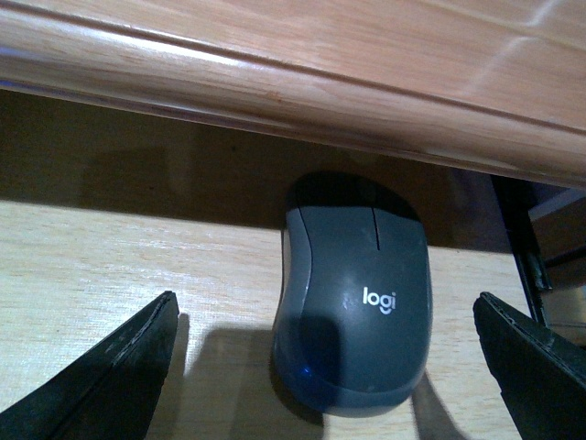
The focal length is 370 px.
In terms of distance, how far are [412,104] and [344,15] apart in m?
0.03

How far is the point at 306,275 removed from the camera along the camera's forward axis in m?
0.12

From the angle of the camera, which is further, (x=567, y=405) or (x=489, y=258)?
(x=489, y=258)

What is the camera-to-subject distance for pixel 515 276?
179mm

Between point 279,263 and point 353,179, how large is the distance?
46mm

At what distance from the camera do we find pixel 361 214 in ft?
0.44

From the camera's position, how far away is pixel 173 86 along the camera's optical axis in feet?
0.26

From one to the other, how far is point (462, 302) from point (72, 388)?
0.15 meters

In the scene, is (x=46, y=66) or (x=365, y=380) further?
(x=365, y=380)

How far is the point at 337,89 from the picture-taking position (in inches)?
3.25

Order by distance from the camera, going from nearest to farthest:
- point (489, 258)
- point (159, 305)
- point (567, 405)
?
point (567, 405)
point (159, 305)
point (489, 258)

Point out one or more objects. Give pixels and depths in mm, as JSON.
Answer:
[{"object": "mouse", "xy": [352, 303], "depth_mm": 115}]

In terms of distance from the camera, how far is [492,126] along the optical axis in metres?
0.09

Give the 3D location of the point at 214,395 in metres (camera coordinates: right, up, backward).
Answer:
(-0.026, -0.057, -0.120)

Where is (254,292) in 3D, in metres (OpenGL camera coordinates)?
(-0.015, -0.026, -0.140)

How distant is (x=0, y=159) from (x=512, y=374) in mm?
179

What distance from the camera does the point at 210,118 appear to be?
86mm

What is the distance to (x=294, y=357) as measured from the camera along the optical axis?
0.363 feet
